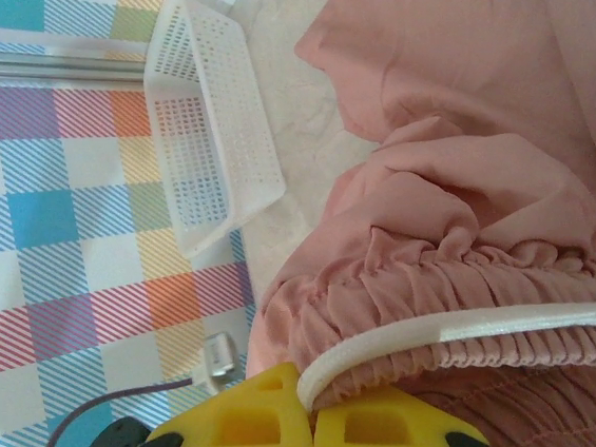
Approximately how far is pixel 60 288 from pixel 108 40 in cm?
40.4

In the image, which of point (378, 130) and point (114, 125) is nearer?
point (378, 130)

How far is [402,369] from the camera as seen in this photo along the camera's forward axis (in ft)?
0.236

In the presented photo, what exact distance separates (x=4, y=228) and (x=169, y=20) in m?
0.397

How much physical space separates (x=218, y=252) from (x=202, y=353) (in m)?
0.410

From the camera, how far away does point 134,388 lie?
676 mm

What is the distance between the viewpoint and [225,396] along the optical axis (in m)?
0.074

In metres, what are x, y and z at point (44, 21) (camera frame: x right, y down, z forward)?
(-0.364, -0.291, 0.603)

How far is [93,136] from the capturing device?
724 mm

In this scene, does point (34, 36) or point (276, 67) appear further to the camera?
point (34, 36)

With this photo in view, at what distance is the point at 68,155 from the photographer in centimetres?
69.6

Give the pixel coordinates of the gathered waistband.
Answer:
[447,273]

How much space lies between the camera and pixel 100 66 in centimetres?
72.7

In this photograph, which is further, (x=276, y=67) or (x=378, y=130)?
(x=276, y=67)

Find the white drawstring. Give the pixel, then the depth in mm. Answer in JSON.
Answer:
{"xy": [479, 330], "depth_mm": 72}

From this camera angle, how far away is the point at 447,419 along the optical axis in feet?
0.213

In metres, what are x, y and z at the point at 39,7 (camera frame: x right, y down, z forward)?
(-0.353, -0.295, 0.573)

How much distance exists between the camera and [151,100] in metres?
0.743

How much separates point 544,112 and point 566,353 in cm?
25.3
